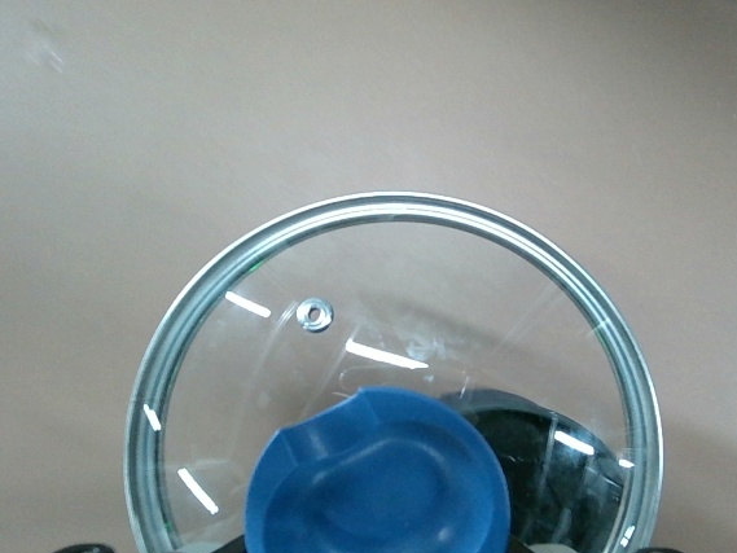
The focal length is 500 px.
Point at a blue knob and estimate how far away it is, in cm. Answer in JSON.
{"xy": [378, 508], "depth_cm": 11.8}
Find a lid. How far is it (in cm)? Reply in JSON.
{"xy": [553, 389], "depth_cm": 32.0}
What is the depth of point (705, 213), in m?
0.362
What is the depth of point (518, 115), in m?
0.358
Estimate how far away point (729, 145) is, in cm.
36.1
